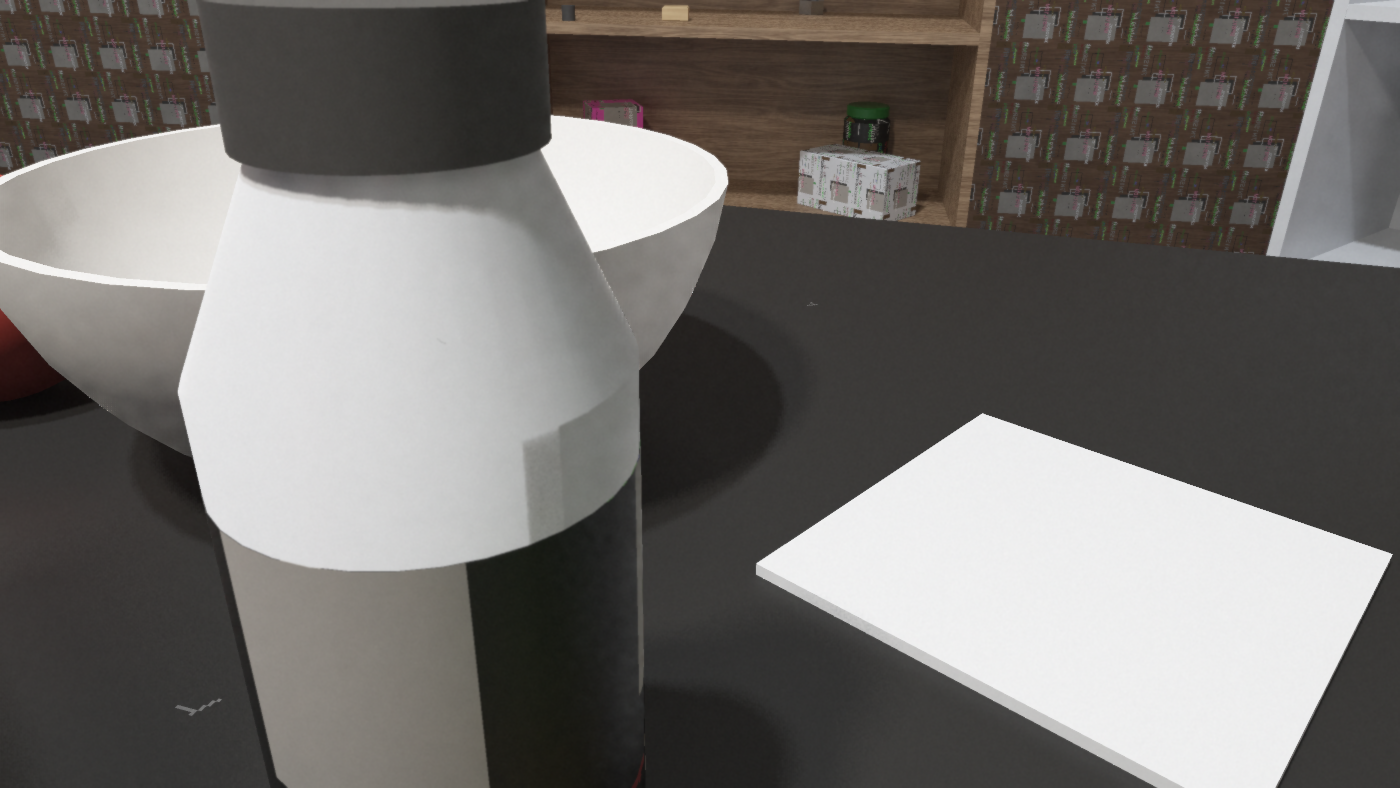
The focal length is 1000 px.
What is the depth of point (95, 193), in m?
0.26
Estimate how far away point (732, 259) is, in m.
0.40
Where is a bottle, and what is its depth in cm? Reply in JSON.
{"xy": [415, 408], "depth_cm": 8.5}
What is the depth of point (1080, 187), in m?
3.15
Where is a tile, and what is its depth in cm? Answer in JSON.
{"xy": [1096, 600], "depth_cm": 19.5}
